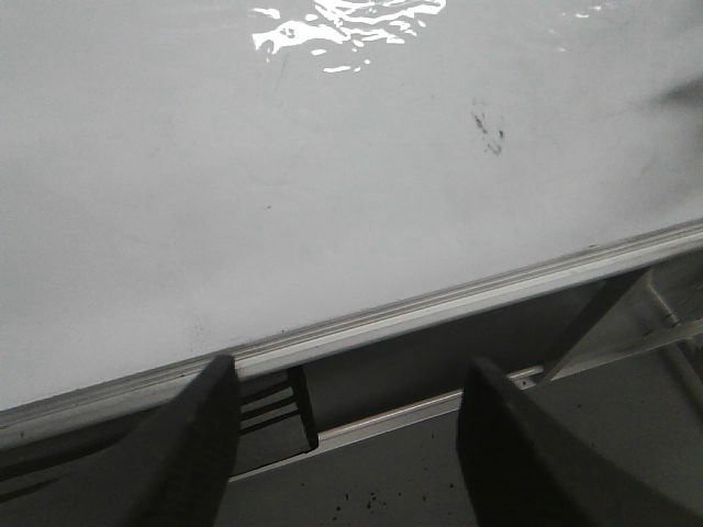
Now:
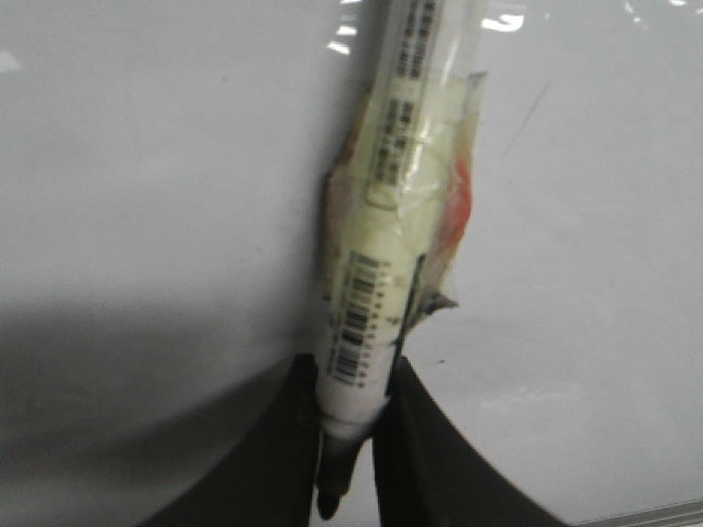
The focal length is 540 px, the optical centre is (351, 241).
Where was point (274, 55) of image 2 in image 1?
[148, 50]
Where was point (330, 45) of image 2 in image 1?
[175, 43]
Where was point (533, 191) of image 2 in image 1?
[295, 108]
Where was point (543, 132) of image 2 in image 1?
[291, 77]
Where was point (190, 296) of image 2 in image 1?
[125, 178]
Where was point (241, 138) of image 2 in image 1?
[138, 92]
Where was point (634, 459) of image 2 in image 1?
[401, 266]
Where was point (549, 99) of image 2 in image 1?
[290, 60]
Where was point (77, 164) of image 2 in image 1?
[60, 111]
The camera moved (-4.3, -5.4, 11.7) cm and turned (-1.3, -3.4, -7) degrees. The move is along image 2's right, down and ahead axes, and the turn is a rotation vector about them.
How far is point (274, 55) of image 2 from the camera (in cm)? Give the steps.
Match in image 1: (148, 50)
Lens distortion: small
With the camera's turn undone = (148, 50) rotated by (1.3, 3.4, 7) degrees = (207, 19)
Parallax in x = 207 − 274 = -67 px
Pixels from centre = 207 − 351 = -144 px
Depth = (focal length × move right − pixels from centre × move ahead) ÷ parallax = (540 × (-4.3) − (-144) × 11.7) ÷ (-67) = (-2322 − (-1684.8)) ÷ (-67) = -637.2 ÷ (-67) = 9.5 cm
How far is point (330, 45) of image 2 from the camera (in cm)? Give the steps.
Match in image 1: (175, 43)
Lens distortion: small
With the camera's turn undone = (175, 43) rotated by (1.3, 3.4, 7) degrees = (234, 14)
Parallax in x = 234 − 330 = -96 px
Pixels from centre = 234 − 351 = -117 px
Depth = (focal length × move right − pixels from centre × move ahead) ÷ parallax = (540 × (-4.3) − (-117) × 11.7) ÷ (-96) = (-2322 − (-1368.9)) ÷ (-96) = -953.1 ÷ (-96) = 9.9 cm
